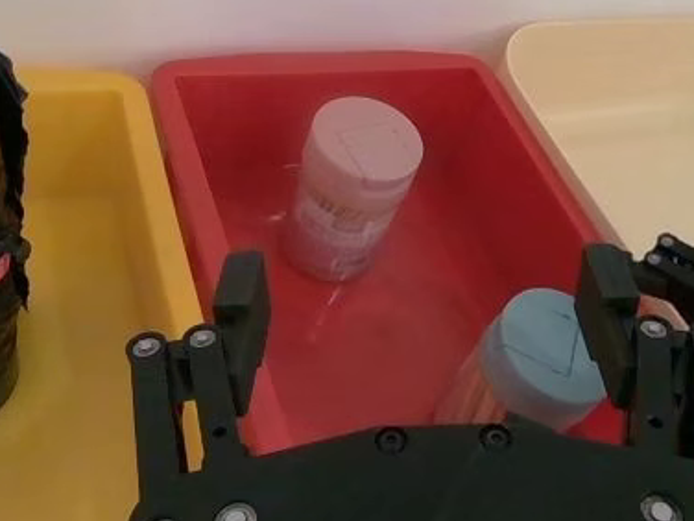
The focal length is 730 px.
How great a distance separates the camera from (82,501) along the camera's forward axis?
288 millimetres

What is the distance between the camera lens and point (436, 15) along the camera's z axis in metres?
0.384

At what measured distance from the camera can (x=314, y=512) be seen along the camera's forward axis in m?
0.109

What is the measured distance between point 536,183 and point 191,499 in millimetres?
293

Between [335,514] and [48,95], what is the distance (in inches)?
10.28

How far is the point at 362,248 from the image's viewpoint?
1.164 feet

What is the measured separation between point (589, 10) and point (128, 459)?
364 mm

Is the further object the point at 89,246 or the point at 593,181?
the point at 593,181

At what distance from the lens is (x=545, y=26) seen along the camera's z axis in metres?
0.427

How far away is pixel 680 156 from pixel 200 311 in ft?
1.448

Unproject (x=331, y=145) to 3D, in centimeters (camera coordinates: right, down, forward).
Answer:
(-0.7, -5.1, 31.8)

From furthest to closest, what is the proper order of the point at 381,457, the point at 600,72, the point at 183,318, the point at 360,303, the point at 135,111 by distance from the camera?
1. the point at 600,72
2. the point at 360,303
3. the point at 135,111
4. the point at 183,318
5. the point at 381,457

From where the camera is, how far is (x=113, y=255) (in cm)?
34.9

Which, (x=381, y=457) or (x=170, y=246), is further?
(x=170, y=246)

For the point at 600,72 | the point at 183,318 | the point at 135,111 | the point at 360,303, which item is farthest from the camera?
the point at 600,72

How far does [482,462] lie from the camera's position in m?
0.113

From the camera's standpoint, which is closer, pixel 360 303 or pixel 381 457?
pixel 381 457

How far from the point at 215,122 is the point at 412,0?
11.9 cm

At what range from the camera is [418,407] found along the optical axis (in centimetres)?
35.4

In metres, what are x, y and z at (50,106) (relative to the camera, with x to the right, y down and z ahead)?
(-0.126, -0.066, 0.316)

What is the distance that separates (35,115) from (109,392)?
4.79 inches

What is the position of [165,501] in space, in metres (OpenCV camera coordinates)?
(-0.027, 0.036, 0.115)

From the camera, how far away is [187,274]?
28.6 cm
